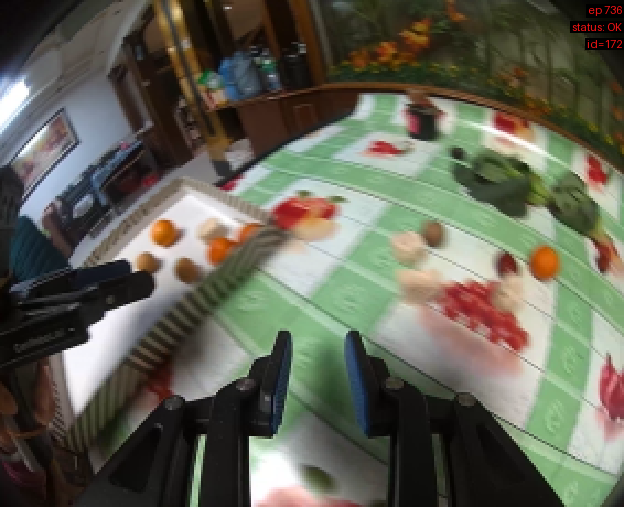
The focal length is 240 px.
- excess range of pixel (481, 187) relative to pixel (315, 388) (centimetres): 7.6
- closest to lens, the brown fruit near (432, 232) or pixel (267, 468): pixel (267, 468)
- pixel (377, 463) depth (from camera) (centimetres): 10.7
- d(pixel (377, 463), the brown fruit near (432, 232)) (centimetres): 17.8
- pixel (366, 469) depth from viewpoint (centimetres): 10.6
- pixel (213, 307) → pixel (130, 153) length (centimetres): 388.7
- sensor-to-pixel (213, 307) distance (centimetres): 19.7
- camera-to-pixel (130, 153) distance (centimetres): 241.2
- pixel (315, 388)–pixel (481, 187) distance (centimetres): 27.8
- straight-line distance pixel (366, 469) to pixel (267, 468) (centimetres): 6.1
